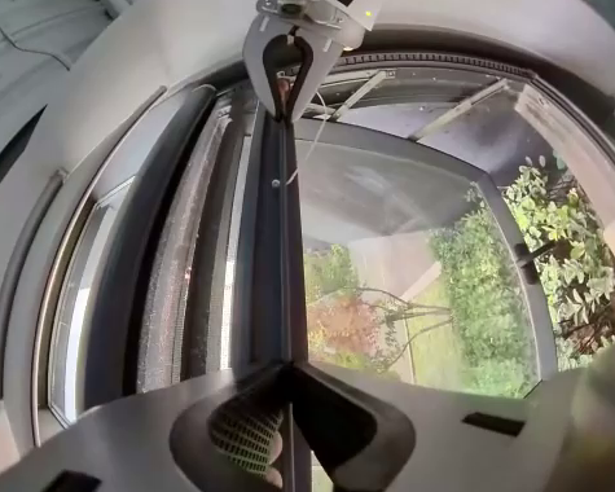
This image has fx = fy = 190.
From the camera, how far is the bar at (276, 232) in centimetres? 13 cm
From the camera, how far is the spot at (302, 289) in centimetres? 12 cm
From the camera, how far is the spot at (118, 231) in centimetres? 14 cm
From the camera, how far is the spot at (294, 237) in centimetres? 14 cm
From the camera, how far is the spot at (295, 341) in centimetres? 11 cm
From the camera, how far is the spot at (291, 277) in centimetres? 12 cm
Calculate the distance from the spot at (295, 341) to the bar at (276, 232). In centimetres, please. 7 cm
